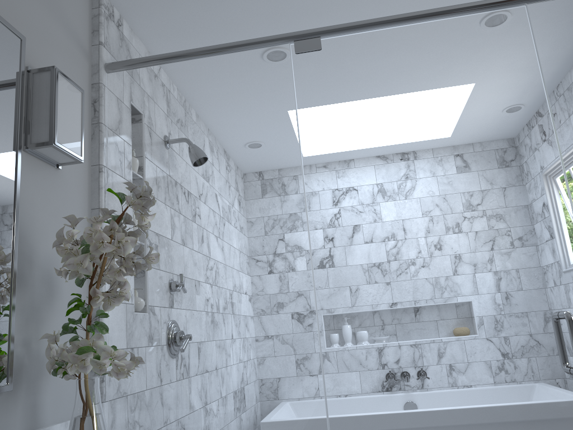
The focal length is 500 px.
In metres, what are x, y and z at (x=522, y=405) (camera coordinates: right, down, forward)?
(1.99, 1.60, 4.18)

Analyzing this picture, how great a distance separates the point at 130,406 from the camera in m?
4.11

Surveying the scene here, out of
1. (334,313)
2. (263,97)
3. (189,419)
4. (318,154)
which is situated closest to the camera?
(189,419)

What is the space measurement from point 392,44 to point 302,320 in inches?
135

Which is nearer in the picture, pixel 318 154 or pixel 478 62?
pixel 478 62

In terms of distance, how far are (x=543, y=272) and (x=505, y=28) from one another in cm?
278

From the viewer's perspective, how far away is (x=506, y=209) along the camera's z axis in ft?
19.7

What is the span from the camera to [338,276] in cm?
602

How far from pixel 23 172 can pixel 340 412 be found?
14.8ft

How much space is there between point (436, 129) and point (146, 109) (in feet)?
12.2

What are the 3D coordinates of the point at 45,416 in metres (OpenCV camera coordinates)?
(-0.67, 0.56, 1.37)

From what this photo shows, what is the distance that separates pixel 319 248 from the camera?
6.29 meters

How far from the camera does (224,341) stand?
522 centimetres

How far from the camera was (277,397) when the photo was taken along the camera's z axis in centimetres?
548

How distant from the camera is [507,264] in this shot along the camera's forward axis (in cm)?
564

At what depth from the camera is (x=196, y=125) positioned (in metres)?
6.44

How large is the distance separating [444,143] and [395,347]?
9.19 feet

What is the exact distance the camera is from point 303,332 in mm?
5770

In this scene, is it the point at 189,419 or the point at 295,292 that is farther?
the point at 295,292

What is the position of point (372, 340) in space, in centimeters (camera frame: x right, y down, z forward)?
(97, 141, 559)

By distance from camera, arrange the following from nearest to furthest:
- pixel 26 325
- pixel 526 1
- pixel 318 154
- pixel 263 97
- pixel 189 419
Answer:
pixel 26 325 → pixel 526 1 → pixel 189 419 → pixel 263 97 → pixel 318 154

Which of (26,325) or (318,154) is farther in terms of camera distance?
(318,154)

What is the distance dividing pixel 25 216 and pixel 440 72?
5483 mm
